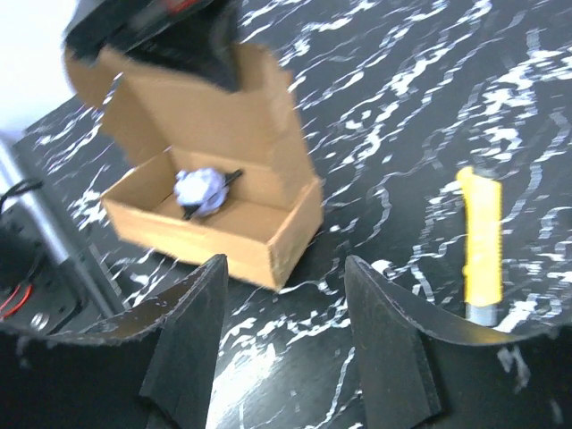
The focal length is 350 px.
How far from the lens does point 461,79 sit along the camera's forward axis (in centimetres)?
39.6

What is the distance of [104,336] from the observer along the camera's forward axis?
0.067 m

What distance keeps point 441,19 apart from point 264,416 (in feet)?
1.658

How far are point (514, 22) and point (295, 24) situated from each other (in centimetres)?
28.8

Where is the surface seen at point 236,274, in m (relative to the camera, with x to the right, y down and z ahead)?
(-0.044, 0.046, 0.287)

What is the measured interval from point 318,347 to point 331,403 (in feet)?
0.137

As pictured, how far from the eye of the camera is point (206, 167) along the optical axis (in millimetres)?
363

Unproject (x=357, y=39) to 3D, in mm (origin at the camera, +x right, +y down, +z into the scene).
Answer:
(91, -242, 471)

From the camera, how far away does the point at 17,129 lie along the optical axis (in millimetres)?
544

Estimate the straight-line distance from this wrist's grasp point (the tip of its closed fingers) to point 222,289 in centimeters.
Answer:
2.8

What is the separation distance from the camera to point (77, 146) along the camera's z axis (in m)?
0.484

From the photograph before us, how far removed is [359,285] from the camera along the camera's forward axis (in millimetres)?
117

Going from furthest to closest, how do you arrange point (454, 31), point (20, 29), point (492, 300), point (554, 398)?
point (20, 29), point (454, 31), point (492, 300), point (554, 398)

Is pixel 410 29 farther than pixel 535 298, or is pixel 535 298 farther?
pixel 410 29

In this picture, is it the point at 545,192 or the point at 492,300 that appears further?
the point at 545,192

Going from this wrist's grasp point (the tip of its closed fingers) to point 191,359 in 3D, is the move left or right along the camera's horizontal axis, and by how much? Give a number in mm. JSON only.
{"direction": "left", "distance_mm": 25}

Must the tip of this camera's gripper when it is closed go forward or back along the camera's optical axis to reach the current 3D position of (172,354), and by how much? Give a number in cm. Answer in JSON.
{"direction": "back", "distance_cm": 7.0}

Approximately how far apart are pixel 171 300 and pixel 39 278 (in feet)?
1.176

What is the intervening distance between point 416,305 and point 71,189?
473 mm

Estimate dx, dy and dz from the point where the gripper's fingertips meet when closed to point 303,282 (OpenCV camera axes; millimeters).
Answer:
(14, 38, 164)

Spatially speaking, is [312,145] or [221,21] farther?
[312,145]

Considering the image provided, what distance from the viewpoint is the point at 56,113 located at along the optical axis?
1.764ft

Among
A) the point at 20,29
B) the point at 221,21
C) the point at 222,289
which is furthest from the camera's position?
the point at 20,29

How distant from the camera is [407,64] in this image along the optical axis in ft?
1.398

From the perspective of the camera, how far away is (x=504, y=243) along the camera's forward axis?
0.292 meters

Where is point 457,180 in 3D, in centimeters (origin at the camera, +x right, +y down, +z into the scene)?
(16.0, -3.6, 33.2)

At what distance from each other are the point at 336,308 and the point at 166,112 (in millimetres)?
233
